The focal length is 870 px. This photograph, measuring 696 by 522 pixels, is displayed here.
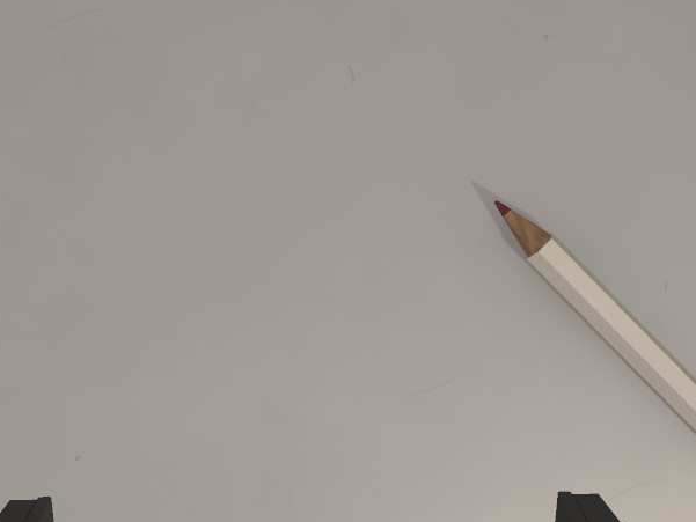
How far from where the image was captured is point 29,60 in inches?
9.45

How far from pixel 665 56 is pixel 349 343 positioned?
126mm

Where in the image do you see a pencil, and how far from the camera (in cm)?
(643,351), 24.6 cm

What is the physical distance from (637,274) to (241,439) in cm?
12.4

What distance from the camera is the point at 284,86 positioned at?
0.814ft

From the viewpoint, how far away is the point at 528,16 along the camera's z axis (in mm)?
257

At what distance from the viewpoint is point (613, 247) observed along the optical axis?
257 millimetres

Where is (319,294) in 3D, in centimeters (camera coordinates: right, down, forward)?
(-0.8, 1.0, 24.7)

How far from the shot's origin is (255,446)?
0.243 m

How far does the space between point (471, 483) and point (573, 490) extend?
30mm

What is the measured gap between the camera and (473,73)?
254 millimetres

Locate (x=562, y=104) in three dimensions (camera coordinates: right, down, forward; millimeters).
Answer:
(62, -46, 257)

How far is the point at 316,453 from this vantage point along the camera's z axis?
9.62 inches

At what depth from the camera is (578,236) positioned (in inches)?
10.08

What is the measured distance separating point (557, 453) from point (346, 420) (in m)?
0.062
